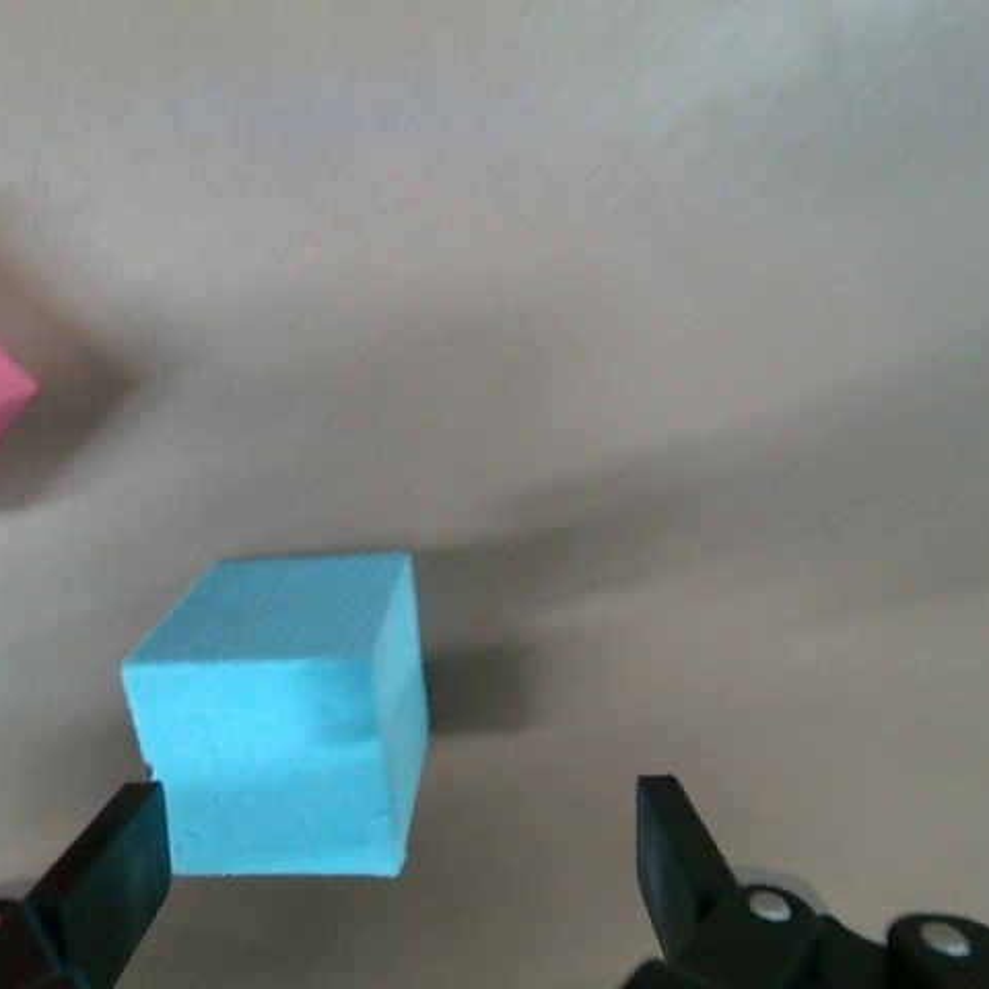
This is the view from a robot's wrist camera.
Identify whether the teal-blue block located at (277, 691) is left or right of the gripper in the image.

I'd say left.

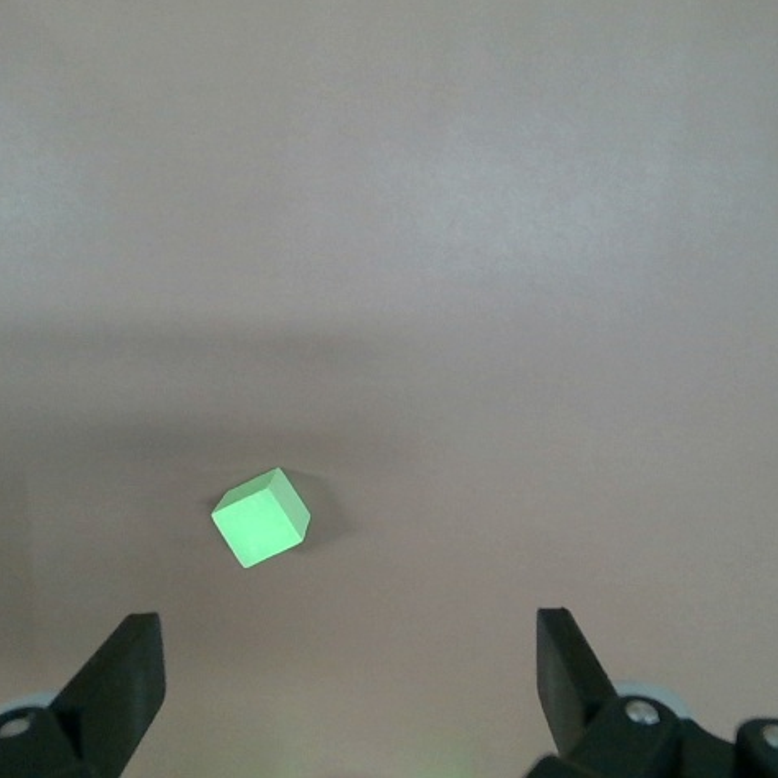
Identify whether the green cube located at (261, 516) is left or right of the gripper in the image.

I'd say left.

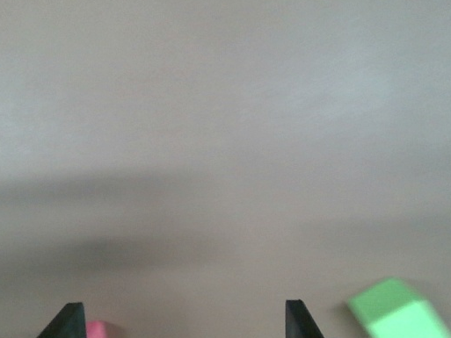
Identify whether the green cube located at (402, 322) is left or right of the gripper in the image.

I'd say right.

